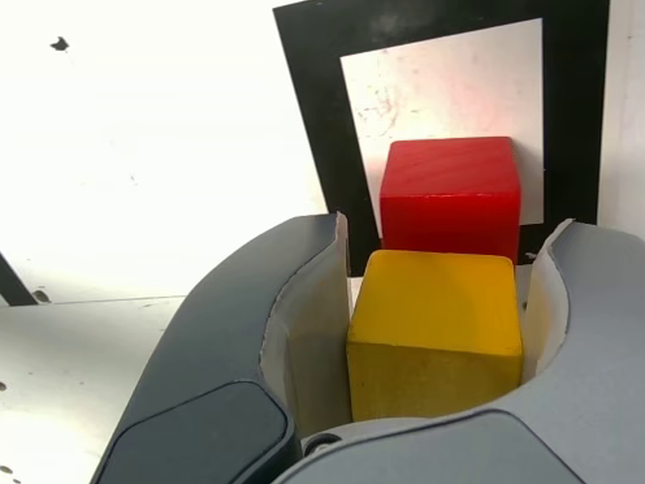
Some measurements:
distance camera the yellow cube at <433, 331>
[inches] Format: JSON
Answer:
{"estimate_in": 4.5}
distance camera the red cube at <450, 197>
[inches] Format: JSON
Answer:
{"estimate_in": 5.6}
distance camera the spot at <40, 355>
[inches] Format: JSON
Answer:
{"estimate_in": 11.6}
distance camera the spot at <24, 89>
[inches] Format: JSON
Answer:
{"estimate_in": 7.8}
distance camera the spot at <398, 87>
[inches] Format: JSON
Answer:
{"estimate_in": 6.6}
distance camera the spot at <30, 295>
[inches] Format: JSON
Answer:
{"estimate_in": 10.5}
